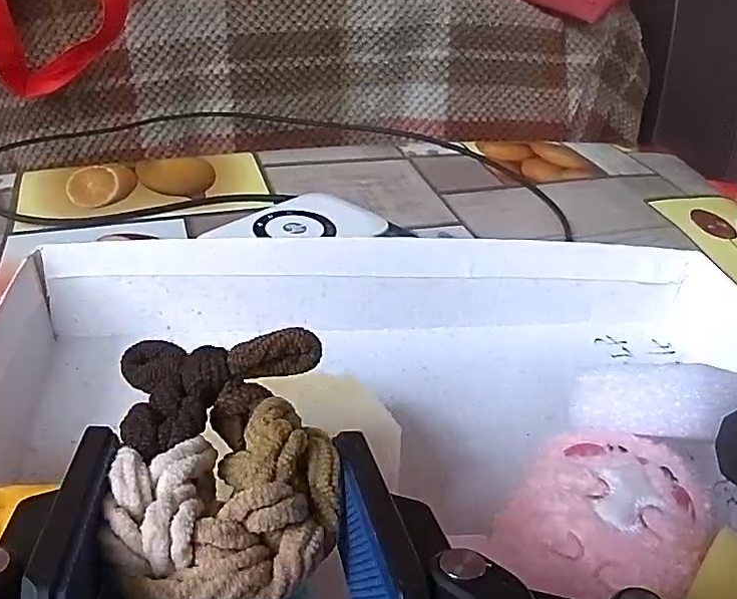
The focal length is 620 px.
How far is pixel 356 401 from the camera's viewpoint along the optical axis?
0.621ft

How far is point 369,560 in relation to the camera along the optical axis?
86 mm

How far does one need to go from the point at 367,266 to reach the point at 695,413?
4.98 inches

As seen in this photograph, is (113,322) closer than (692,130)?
Yes

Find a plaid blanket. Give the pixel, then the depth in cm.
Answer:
[283,57], 48.3 cm

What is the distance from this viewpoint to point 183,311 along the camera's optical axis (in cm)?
21.7

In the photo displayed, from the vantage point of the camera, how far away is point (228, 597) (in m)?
0.086

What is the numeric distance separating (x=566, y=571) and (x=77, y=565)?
102 millimetres

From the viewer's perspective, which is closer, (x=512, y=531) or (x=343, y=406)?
(x=512, y=531)

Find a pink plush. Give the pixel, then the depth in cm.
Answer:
(599,514), 13.3 cm

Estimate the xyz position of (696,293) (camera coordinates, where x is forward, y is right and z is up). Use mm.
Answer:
(262, 156, 3)

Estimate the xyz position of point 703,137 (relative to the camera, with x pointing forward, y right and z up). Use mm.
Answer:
(657, 418, 189)

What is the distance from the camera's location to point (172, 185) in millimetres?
355

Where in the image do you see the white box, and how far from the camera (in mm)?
(333, 273), 224 mm

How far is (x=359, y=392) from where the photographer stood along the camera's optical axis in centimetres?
19.4

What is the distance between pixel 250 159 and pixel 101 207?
0.110m

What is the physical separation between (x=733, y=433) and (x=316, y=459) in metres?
0.121

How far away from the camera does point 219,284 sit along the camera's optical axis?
21.5 centimetres

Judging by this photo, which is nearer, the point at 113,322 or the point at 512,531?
the point at 512,531

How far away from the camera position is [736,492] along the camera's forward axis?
0.137 metres
